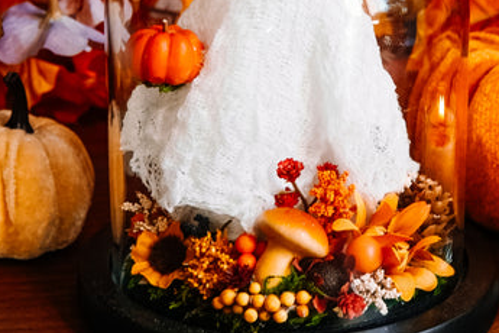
Distance between the white ghost figurine seen at 272,81 and the glass cloche seen at 285,106 please
Round it.
1 cm
the mini orange pumpkin seen at 167,54 how wide
[A] 5 cm
[B] 3 cm
B
the decorative mushroom seen at 288,242, width
[A] 12 cm
[B] 6 cm
[C] 25 cm
[D] 3 cm
D
Between the decorative mushroom seen at 288,242 and the mini orange pumpkin seen at 167,54, what's the distance?
[A] 5 cm
[B] 8 cm
B
